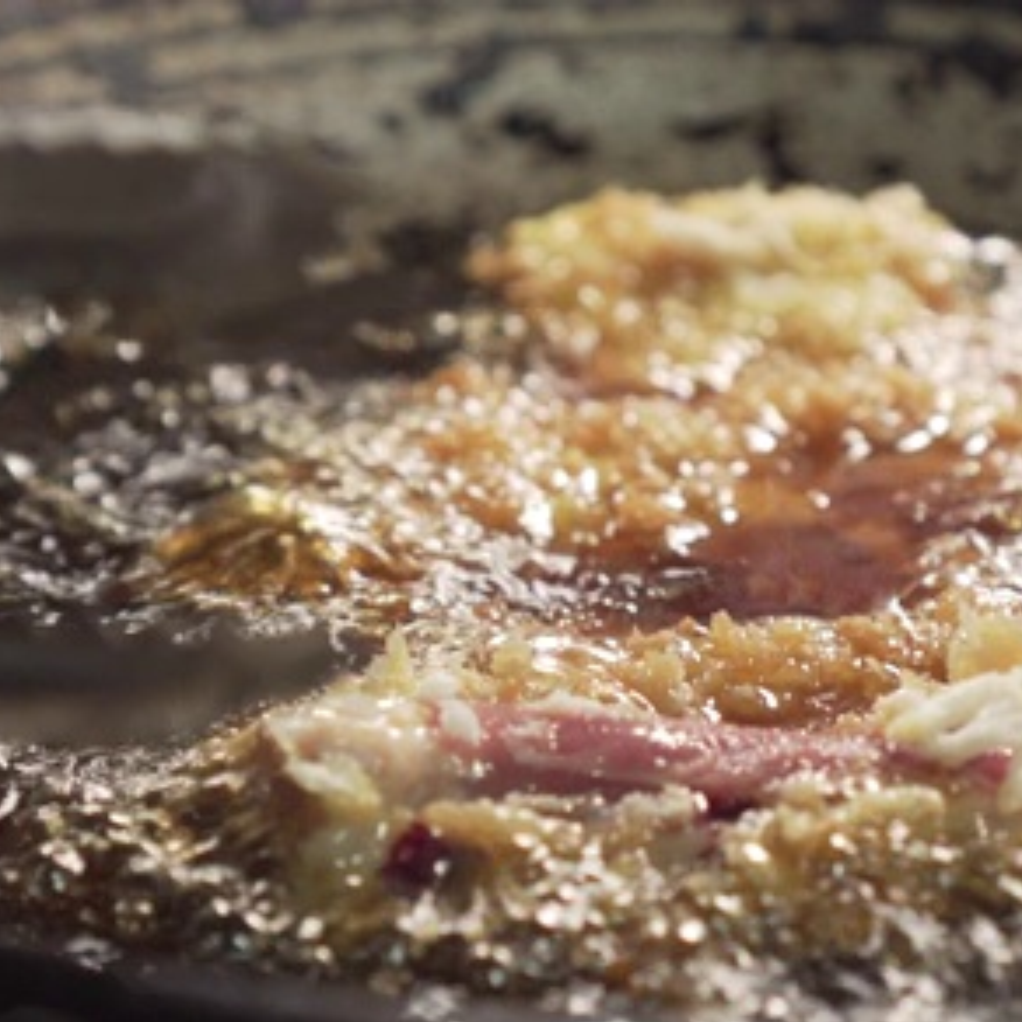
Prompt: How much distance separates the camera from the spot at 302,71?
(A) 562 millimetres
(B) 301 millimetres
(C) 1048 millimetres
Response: (A)

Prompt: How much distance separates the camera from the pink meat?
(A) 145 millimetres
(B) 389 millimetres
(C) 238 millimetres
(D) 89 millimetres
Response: (B)

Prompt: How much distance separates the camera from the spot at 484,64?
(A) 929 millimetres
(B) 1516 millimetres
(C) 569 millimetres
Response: (C)

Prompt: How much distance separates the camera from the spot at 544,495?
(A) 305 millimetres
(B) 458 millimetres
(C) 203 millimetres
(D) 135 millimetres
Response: (B)

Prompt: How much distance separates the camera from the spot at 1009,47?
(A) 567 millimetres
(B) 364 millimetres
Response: (A)

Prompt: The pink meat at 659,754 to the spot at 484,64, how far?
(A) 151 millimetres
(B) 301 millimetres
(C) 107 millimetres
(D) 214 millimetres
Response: (D)

